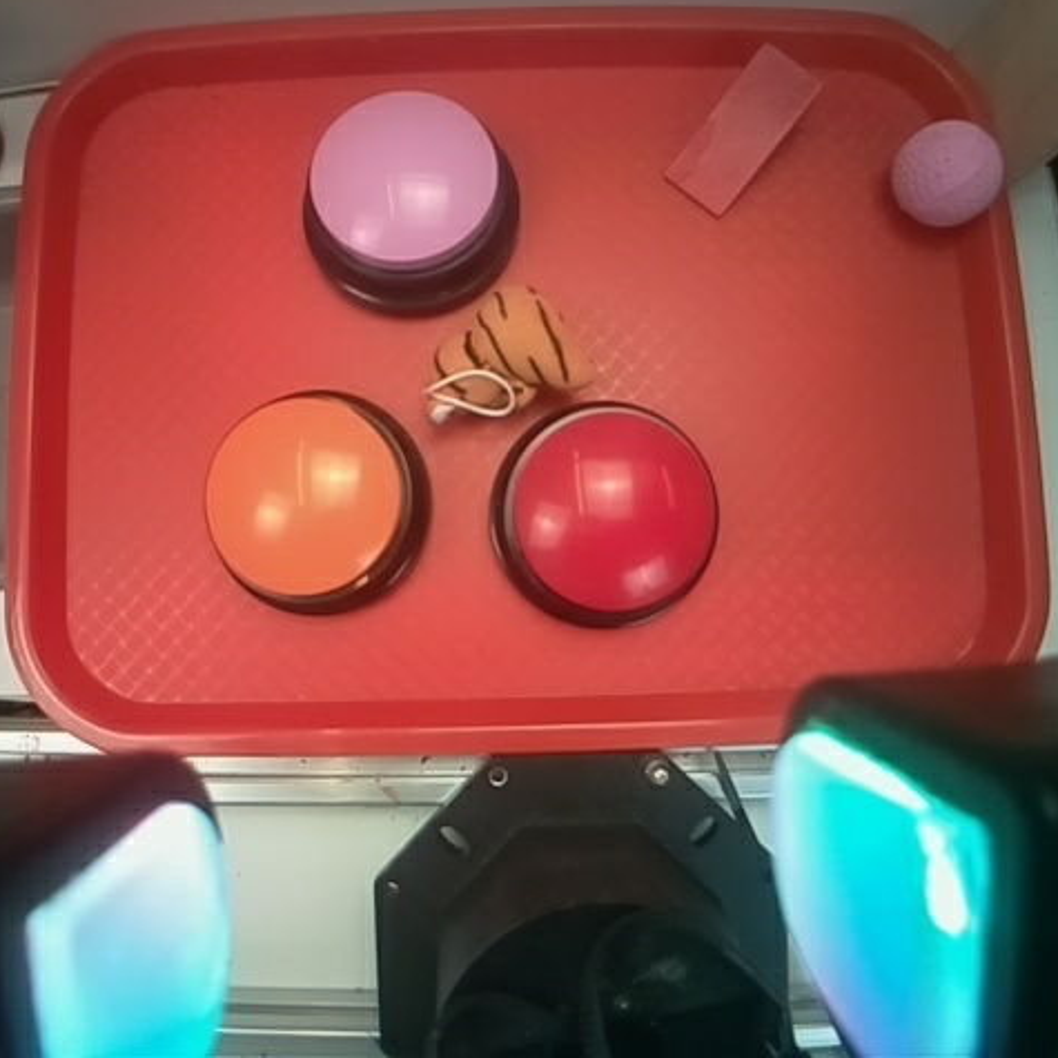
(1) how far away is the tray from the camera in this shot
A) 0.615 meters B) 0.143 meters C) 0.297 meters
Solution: C)
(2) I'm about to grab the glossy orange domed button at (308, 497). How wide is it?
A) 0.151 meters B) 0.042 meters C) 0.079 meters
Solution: C)
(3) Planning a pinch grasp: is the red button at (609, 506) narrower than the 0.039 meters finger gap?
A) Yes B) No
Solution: B)
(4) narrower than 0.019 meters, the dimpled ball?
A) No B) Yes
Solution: A)
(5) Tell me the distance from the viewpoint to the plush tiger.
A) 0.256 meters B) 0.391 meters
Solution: A)
